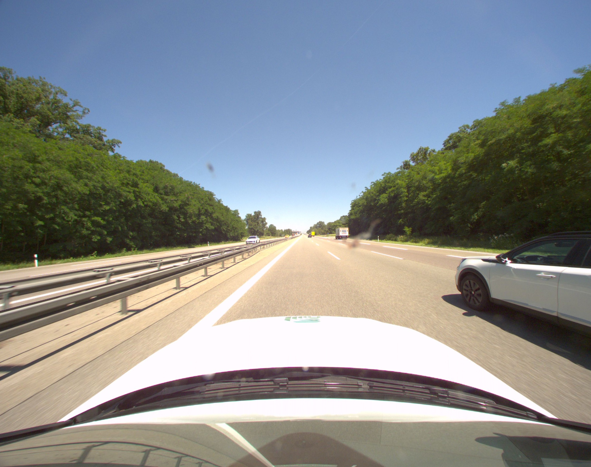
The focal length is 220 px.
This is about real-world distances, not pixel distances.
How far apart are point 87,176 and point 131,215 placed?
9.23 m

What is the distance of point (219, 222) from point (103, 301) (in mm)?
69634

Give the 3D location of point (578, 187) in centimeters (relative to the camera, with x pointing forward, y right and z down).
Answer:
(1719, 2170, -344)

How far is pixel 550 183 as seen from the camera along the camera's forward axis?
69.0ft

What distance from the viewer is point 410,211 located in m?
46.3

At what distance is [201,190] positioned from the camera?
186 feet

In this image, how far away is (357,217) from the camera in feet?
253

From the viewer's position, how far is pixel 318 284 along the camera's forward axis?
6.80 meters

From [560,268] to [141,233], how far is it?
46819 mm

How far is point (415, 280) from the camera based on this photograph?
7100mm

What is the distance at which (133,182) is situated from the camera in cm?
3409

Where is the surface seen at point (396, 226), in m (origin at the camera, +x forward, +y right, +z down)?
(52.93, 23.24, -1.42)

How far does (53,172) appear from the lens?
22.5 m

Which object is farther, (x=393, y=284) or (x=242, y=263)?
(x=242, y=263)

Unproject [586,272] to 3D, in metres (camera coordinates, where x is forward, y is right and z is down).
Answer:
(2.67, 3.46, 0.48)

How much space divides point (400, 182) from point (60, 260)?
54331mm

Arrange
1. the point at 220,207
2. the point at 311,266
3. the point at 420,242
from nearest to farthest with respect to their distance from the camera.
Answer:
the point at 311,266, the point at 420,242, the point at 220,207

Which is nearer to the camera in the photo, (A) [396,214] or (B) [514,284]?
(B) [514,284]

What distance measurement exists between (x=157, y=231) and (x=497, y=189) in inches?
1962

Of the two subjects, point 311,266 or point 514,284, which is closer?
point 514,284

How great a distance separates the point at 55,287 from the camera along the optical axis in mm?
5101

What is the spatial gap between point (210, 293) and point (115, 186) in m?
32.5

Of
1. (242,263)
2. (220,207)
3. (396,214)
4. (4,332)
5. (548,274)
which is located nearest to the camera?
(4,332)
